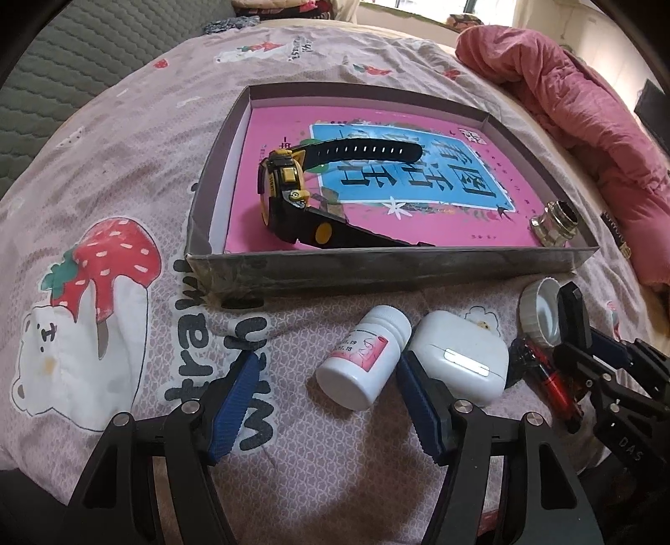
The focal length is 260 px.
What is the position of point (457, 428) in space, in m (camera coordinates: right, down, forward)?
(0.041, 0.045, 0.067)

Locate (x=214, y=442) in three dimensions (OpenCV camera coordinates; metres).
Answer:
(-0.034, 0.046, 0.061)

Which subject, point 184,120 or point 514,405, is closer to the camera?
point 514,405

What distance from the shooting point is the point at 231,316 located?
0.116 m

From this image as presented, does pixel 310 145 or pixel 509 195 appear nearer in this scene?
pixel 310 145

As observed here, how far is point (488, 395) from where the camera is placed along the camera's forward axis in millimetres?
104

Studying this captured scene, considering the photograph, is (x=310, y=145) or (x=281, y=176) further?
(x=310, y=145)

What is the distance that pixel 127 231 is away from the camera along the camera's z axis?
13.1cm

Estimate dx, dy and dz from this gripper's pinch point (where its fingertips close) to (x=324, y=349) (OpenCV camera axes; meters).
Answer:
(-0.003, -0.006, -0.011)

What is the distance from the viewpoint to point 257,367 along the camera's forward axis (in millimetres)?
108

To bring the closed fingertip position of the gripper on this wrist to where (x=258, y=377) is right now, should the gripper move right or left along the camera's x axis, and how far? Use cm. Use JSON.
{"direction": "left", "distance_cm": 3.2}

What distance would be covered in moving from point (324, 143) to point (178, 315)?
129mm

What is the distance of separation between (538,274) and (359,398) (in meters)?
0.167

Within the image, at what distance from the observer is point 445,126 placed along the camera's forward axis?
0.241 m

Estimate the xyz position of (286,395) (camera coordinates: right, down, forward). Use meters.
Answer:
(-0.020, 0.048, 0.106)

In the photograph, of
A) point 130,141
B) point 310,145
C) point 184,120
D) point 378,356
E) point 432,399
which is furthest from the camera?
point 184,120

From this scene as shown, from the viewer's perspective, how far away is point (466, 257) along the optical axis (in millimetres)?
114

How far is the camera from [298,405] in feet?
0.344

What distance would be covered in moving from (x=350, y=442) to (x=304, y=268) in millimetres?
79

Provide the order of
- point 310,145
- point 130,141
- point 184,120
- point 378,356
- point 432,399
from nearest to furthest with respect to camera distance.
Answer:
point 432,399, point 378,356, point 310,145, point 130,141, point 184,120

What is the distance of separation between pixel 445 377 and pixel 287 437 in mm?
77

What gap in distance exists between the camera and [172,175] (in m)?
0.161

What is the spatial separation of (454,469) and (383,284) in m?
0.094

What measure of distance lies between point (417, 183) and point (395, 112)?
0.465 feet

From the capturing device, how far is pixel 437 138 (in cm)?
21.9

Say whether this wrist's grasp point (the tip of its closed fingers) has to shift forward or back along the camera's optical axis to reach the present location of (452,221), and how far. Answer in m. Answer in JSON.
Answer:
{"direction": "forward", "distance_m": 0.027}

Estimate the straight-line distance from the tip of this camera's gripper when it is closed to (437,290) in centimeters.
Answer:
7.3
